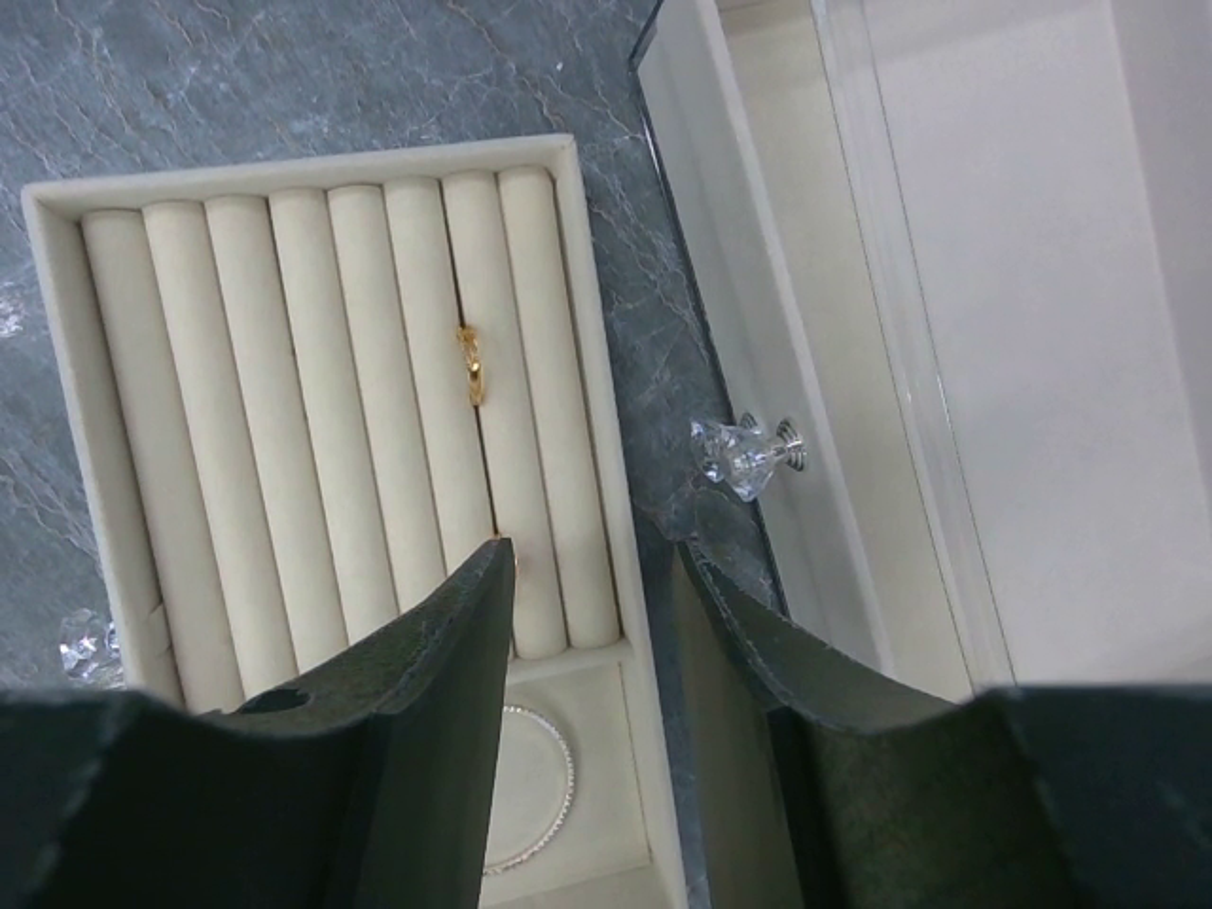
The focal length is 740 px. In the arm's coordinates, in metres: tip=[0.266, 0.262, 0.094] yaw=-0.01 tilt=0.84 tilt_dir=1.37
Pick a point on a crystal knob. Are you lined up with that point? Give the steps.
Crystal knob: at (739, 455)
Going straight down, the gripper lands at: (548, 518)
Error right in the picture ≈ 0.042 m
Error up in the picture ≈ 0.018 m
Picture right, in the arm's axes = (cos(yaw), sin(yaw)) = (cos(-0.01), sin(-0.01)) = (1.000, -0.010)
Picture up, in the arm's axes = (-sin(yaw), cos(yaw)) = (0.010, 1.000)
Move = error right · picture right + error up · picture up = 0.042 · (1.000, -0.010) + 0.018 · (0.010, 1.000) = (0.042, 0.018) m
New position = tip + move = (0.266, 0.262) + (0.042, 0.018) = (0.308, 0.280) m
Length of the move = √(0.042² + 0.018²) = 0.046 m
Lined up (within 0.02 m)? 0.046 ≥ 0.02, so no
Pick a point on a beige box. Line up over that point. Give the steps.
Beige box: at (616, 853)
Going straight down, the gripper lands at: (548, 518)
Error right in the picture ≈ 0.023 m
Error up in the picture ≈ -0.115 m
Picture right, in the arm's axes = (cos(yaw), sin(yaw)) = (cos(-0.01), sin(-0.01)) = (1.000, -0.010)
Picture up, in the arm's axes = (-sin(yaw), cos(yaw)) = (0.010, 1.000)
Move = error right · picture right + error up · picture up = 0.023 · (1.000, -0.010) + (-0.115) · (0.010, 1.000) = (0.022, -0.115) m
New position = tip + move = (0.266, 0.262) + (0.022, -0.115) = (0.288, 0.147) m
Length of the move = √(0.022² + (-0.115)²) = 0.117 m
Lined up before moving (within 0.02 m)? 0.117 ≥ 0.02, so no
